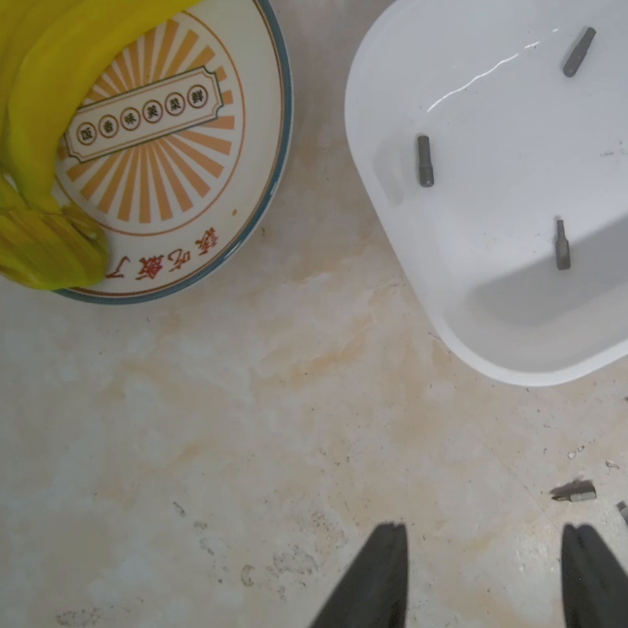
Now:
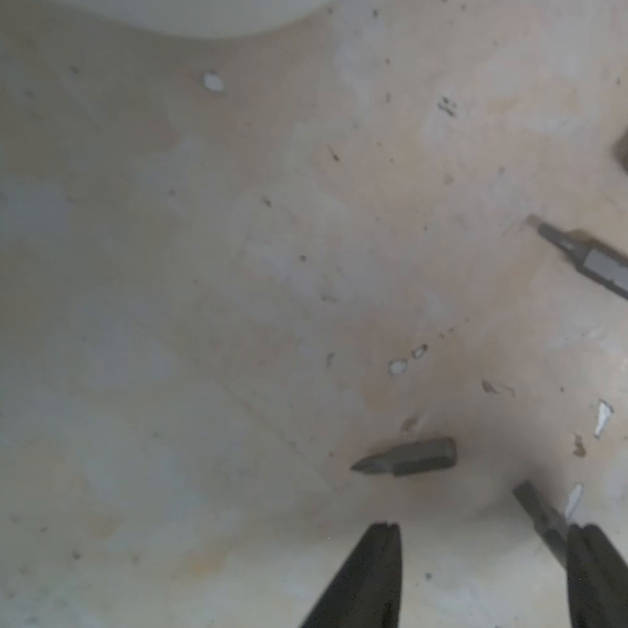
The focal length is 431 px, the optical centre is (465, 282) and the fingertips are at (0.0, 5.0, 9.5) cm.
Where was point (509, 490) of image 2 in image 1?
[617, 511]
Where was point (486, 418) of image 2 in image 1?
[607, 478]
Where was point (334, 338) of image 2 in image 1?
[547, 442]
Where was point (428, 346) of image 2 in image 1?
[584, 446]
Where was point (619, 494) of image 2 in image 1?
out of view
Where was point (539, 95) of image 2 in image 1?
[627, 358]
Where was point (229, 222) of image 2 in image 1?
[512, 397]
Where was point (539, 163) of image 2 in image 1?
out of view
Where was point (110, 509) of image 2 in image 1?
[443, 515]
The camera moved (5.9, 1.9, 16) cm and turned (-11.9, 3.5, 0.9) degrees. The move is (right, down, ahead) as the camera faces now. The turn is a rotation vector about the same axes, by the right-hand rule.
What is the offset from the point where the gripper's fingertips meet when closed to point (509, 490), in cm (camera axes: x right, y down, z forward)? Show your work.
Same point in image 1: (617, 511)
Lens distortion: small, but non-square pixels can throw off triangulation
Estimated depth ≈ 10.1 cm
Right of the camera ≈ 1.0 cm
Down from the camera ≈ 4.6 cm
From the fingertips = (right, down, depth) − fingertips = (1.0, 4.6, 10.1) − (0.0, 5.0, 9.5) = (1.0, -0.4, 0.6) cm
Between the fingers? maybe
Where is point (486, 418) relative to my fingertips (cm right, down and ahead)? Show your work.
Same point in image 1: (607, 478)
Lens distortion: small
Corrected for the turn = (607, 478) rotated by (11.9, -3.5, -0.9) degrees = (572, 374)
Disparity in x = 572 − 486 = 86 px
Pixels from centre = 572 − 465 = 107 px
Depth = (focal length × move right − pixels from centre × move ahead) / disparity = (431 × 5.9 − 107 × 16) / 86 = (2542.9 − 1712) / 86 = 830.9 / 86 = 9.7 cm
Right of the camera ≈ 0.5 cm
Down from the camera ≈ 2.8 cm
From the fingertips = (right, down, depth) − fingertips = (0.5, 2.8, 9.7) − (0.0, 5.0, 9.5) = (0.5, -2.2, 0.2) cm
Between the fingers? no
